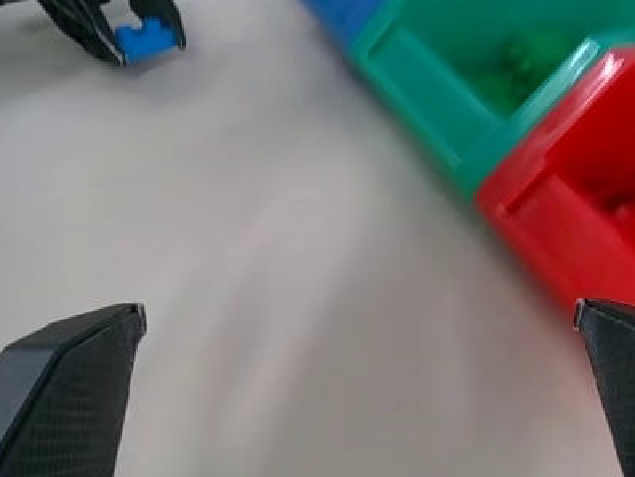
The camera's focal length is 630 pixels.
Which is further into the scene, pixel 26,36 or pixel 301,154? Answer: pixel 26,36
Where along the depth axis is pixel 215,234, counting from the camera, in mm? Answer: 254 mm
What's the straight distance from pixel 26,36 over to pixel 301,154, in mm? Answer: 202 mm
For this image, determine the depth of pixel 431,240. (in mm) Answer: 250 mm
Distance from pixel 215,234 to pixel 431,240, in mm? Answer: 86 mm
